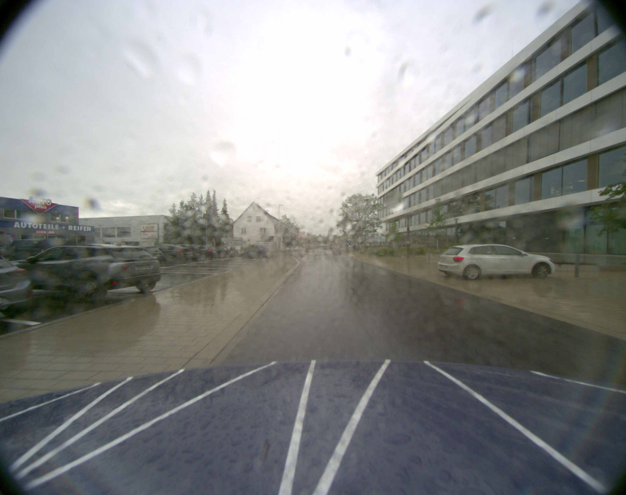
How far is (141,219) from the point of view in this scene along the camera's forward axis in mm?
65210

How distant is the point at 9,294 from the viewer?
423 centimetres

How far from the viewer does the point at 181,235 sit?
53985mm

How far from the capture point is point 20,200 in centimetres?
3424

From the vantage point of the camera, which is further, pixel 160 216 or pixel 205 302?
pixel 160 216

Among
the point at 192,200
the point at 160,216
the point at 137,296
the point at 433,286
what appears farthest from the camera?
the point at 160,216

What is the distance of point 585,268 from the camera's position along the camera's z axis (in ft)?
33.1

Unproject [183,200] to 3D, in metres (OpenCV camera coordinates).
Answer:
(-33.07, -12.68, 55.80)

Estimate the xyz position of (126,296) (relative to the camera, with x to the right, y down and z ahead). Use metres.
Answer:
(-6.15, 1.52, 7.22)

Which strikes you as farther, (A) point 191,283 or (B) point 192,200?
(B) point 192,200

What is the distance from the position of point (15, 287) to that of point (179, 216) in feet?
194

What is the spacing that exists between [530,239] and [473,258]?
25.7 m

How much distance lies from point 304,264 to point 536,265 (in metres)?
16.0

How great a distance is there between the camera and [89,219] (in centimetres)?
7085

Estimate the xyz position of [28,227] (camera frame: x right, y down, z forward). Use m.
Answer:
(-42.16, -3.37, 32.42)

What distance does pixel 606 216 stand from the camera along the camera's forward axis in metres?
12.0

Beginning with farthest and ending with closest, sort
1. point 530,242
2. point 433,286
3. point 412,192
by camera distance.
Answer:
point 412,192 → point 530,242 → point 433,286

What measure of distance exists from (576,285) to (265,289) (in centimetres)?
1220

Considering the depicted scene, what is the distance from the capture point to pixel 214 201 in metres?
52.9

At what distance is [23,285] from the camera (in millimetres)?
4520

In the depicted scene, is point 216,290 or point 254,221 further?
point 254,221

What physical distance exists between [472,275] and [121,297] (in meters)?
12.5

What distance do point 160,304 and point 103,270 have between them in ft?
5.32
